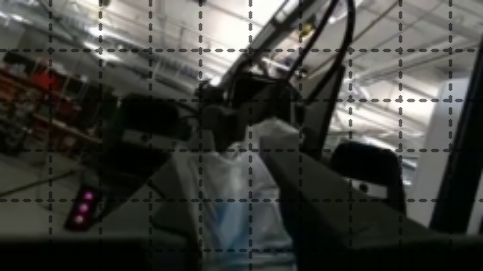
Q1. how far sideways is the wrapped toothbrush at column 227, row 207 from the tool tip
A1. 0.5 cm to the left

